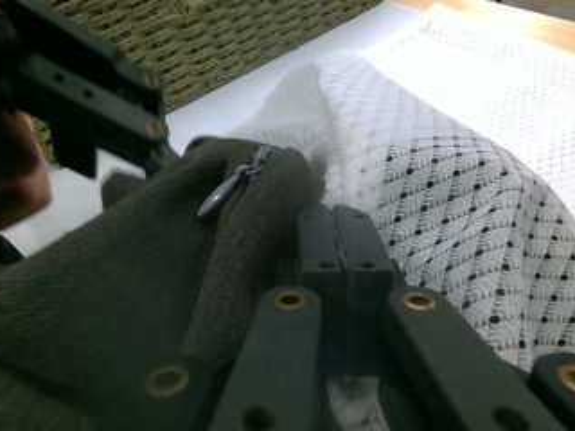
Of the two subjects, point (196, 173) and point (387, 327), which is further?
point (196, 173)

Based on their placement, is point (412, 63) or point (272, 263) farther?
point (412, 63)

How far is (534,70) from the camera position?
301 mm

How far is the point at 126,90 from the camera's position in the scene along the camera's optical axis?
145 millimetres

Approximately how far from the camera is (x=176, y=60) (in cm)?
31.9

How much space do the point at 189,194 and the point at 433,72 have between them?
0.271 metres

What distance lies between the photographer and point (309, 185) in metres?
0.129

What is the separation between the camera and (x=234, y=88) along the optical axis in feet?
1.150

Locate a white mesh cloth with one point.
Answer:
(489,207)

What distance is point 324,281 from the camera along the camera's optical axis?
79mm

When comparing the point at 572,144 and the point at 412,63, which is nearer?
the point at 572,144

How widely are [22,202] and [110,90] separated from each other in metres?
0.064

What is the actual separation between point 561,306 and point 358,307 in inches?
2.39

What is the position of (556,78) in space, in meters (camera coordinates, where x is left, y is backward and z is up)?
(-0.206, -0.293, 0.105)

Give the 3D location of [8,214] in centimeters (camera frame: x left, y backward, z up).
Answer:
(11.6, -16.3, 0.0)

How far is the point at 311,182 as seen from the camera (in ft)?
0.427

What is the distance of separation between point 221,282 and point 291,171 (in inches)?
1.80

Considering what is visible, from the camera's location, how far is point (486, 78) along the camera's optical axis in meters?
0.304
